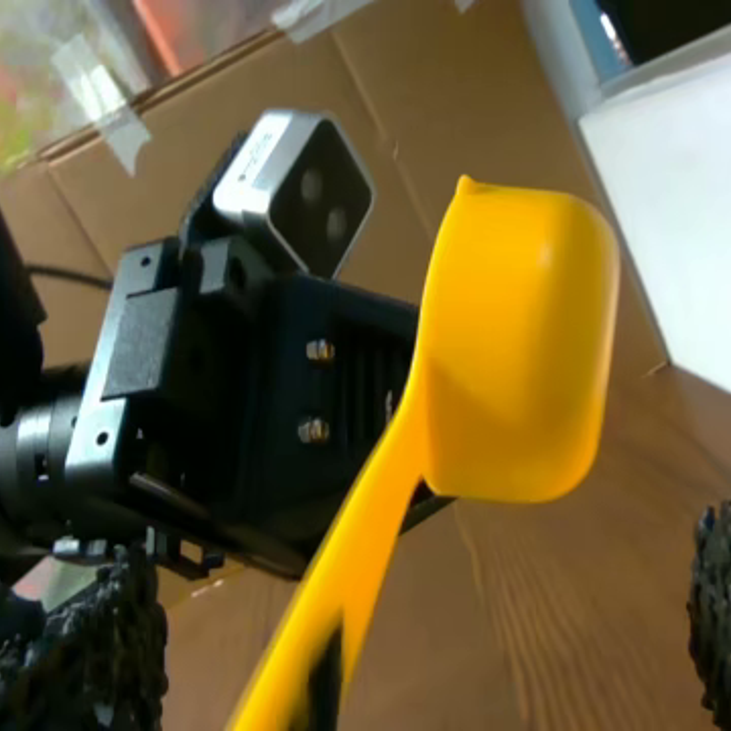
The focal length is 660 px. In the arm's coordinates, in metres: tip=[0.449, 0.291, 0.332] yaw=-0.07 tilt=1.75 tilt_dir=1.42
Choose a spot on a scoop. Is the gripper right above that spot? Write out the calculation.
Scoop: pixel (494, 429)
Spot straight below the gripper: (398, 603)
Error right in the image ≈ 0.022 m
Error up in the image ≈ 0.028 m
Image right, in the arm's axes = (cos(yaw), sin(yaw)) = (cos(-0.07), sin(-0.07)) = (0.998, -0.070)
Image up, in the arm's axes = (-sin(yaw), cos(yaw)) = (0.070, 0.998)
Move = error right × image right + error up × image up = 0.022 × (0.998, -0.070) + 0.028 × (0.070, 0.998) = (0.024, 0.026) m
Goal = tip + move = (0.449, 0.291) + (0.024, 0.026) = (0.473, 0.317) m
Distance to move = √(0.024² + 0.026²) = 0.035 m
Lined up (within 0.02 m)? 0.035 ≥ 0.02, so no
